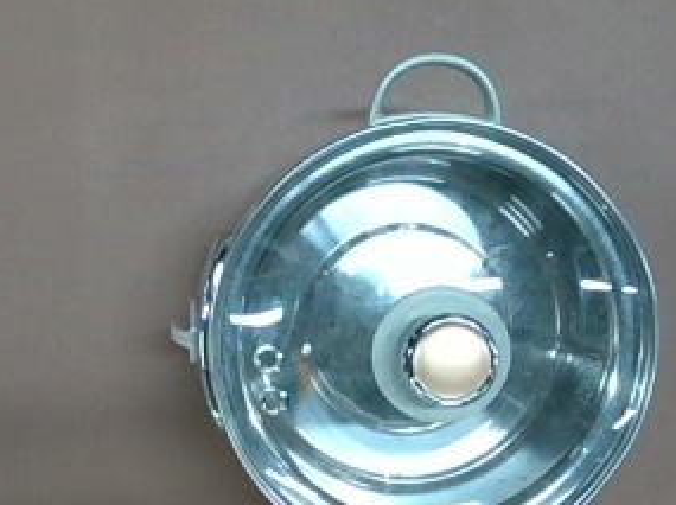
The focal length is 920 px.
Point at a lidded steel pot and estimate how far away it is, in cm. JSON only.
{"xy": [432, 361], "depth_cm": 44.7}
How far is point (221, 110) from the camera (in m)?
0.61
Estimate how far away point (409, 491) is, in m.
0.56
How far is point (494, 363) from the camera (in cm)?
45.0
